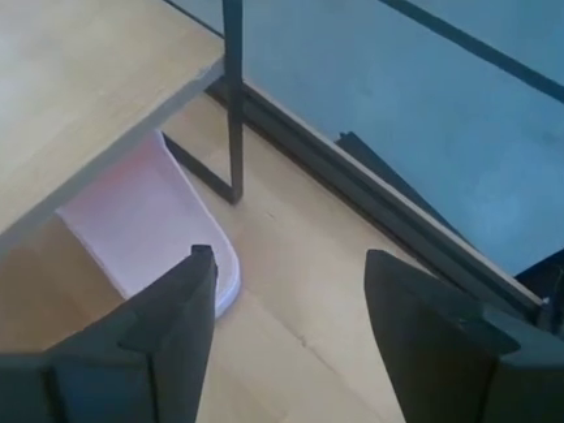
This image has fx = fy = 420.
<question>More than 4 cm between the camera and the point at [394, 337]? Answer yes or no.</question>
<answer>Yes.</answer>
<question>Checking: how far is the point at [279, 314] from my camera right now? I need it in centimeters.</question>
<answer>28.4 cm.</answer>
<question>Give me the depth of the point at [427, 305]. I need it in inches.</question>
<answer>3.1 in.</answer>
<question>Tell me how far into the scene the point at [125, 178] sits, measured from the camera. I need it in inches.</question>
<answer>11.6 in.</answer>
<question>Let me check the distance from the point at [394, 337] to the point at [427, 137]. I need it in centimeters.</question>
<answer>121.3 cm.</answer>
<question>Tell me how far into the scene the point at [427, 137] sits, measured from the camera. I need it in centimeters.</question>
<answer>121.7 cm.</answer>
